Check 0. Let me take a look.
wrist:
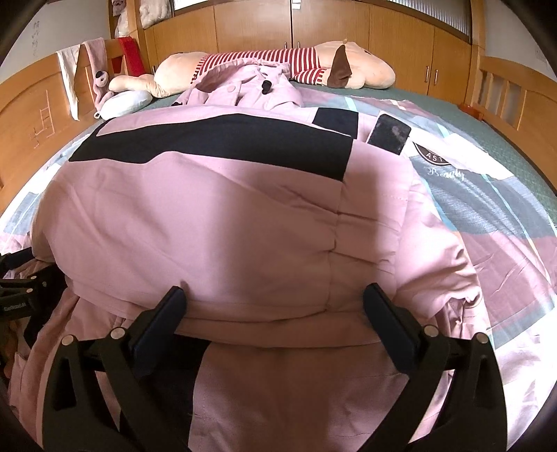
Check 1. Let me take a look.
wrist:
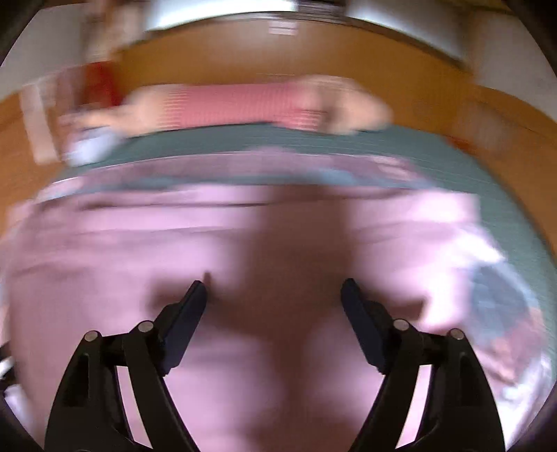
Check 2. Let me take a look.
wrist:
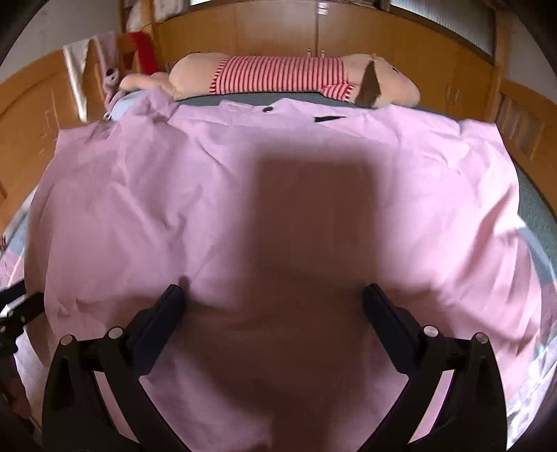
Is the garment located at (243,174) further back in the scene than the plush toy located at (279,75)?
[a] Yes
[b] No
b
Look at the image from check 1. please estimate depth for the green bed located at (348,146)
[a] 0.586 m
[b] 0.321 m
a
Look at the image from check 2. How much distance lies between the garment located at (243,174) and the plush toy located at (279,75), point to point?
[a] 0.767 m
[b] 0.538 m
a
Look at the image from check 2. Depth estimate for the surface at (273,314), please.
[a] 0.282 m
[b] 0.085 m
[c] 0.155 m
b
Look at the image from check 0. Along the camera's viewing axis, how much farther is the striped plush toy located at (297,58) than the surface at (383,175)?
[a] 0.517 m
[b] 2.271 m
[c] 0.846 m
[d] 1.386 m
a
